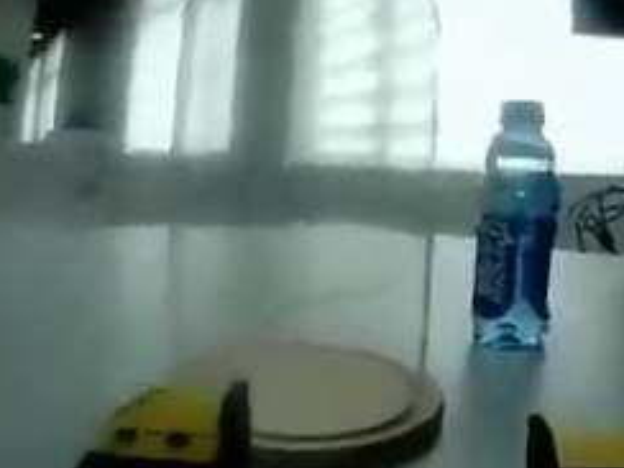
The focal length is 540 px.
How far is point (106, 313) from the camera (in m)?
0.447
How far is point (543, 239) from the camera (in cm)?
44.5
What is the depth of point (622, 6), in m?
1.013
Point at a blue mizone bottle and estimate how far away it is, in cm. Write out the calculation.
Location: (520, 167)
Edges: (481, 221), (557, 228)
Size in pixels = √((557 − 481)² + (228 − 221)²) = 76 px
True size ≈ 6.7 cm
Depth = focal length × true size / size in pixels = 540 × 6.7 / 76 = 47.6 cm
